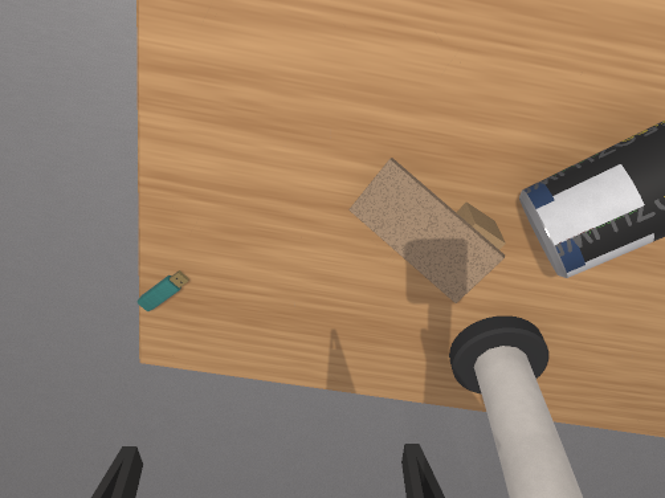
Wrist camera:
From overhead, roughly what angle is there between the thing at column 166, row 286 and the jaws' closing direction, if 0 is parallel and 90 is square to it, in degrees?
roughly 38°
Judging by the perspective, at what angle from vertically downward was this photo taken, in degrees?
roughly 33°
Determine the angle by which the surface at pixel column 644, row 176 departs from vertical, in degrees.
roughly 42°
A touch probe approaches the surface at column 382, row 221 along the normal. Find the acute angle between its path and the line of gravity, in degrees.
roughly 25°
